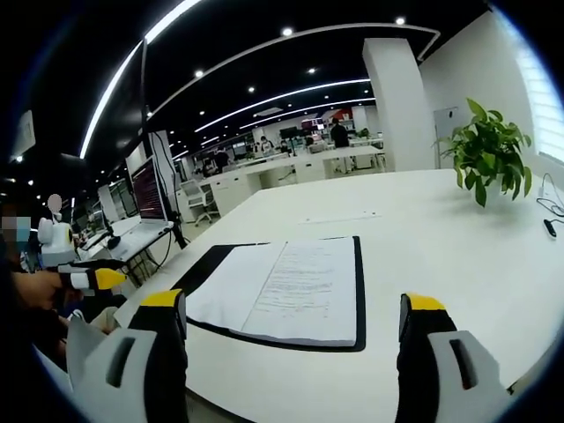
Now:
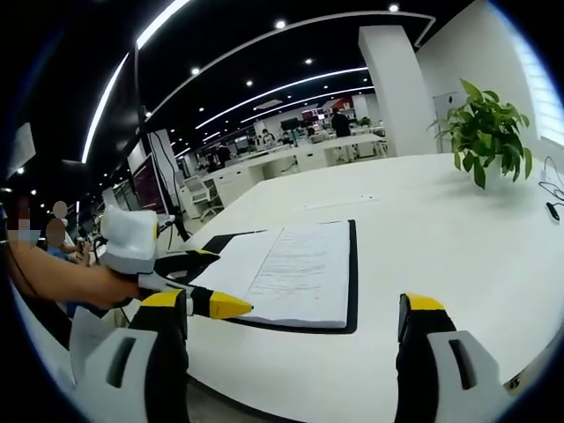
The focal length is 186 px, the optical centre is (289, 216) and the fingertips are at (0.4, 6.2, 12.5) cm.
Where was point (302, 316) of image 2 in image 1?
[311, 334]
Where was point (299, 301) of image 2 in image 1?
[307, 320]
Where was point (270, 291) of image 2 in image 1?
[277, 308]
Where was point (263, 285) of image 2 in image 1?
[269, 301]
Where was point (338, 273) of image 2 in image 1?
[346, 292]
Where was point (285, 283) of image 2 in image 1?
[291, 300]
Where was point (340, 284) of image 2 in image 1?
[348, 302]
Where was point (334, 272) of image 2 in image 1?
[341, 291]
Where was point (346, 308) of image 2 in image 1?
[355, 327]
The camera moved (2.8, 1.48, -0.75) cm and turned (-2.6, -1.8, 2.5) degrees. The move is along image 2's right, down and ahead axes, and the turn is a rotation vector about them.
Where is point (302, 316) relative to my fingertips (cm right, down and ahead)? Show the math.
Same point in image 1: (311, 334)
Lens distortion: too large to triangulate
Estimated depth ≈ 24.7 cm
Right of the camera ≈ 2.0 cm
Down from the camera ≈ 14.8 cm
Offset = (right, down, depth) − fingertips = (2.0, 14.8, 24.7) − (0.4, 6.2, 12.5) = (1.6, 8.6, 12.2) cm
Between the fingers? no
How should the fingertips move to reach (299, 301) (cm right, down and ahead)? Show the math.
Same point in image 1: (307, 320)
Lens distortion: too large to triangulate
Estimated depth ≈ 27.5 cm
Right of the camera ≈ 1.5 cm
Down from the camera ≈ 13.7 cm
Offset = (right, down, depth) − fingertips = (1.5, 13.7, 27.5) − (0.4, 6.2, 12.5) = (1.1, 7.5, 15.0) cm
Between the fingers? no
